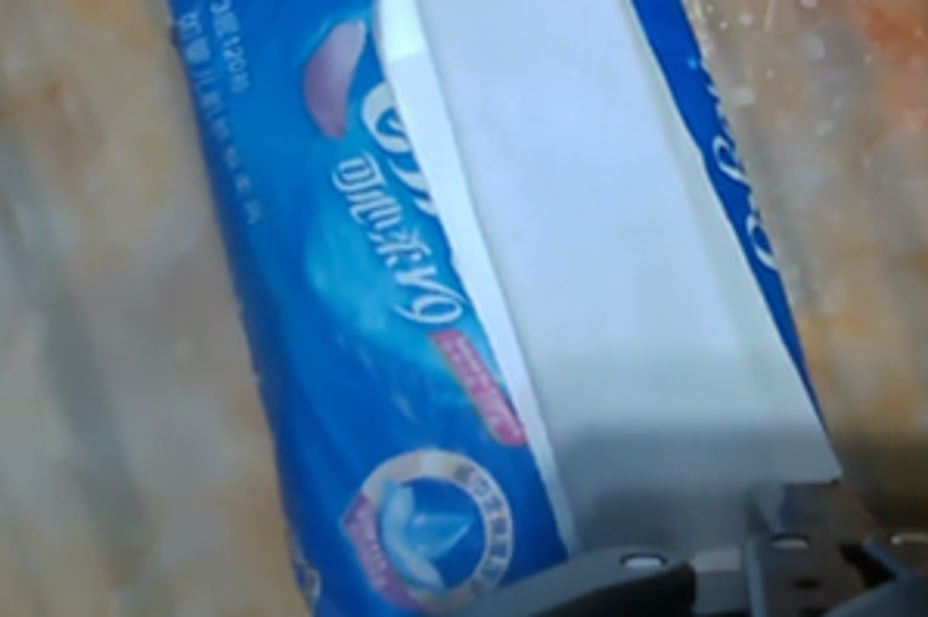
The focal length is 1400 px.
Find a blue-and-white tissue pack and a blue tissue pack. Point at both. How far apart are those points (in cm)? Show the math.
Blue-and-white tissue pack: at (522, 324), depth ≈ 24.9 cm
Blue tissue pack: at (417, 510), depth ≈ 25.0 cm
Difference in the image plane ≈ 3.8 cm
Depth difference = 25.0 - 24.9 = 0.1 cm
Distance = √(difference in the image plane² + depth difference²) = √(3.8² + 0.1²) = 3.8 cm
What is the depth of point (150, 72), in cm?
30.9
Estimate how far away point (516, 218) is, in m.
0.248
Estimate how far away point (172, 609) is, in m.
0.307
